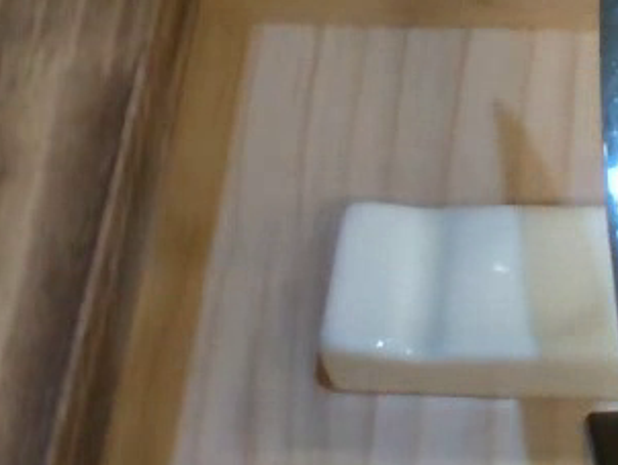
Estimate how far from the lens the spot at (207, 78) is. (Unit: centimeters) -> 33.7cm
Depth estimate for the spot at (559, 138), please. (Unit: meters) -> 0.311m
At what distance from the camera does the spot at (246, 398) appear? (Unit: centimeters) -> 30.0cm
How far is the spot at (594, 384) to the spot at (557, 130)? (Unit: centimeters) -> 7.3cm
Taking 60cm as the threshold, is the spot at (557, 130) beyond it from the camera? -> No
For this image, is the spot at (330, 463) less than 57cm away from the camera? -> Yes
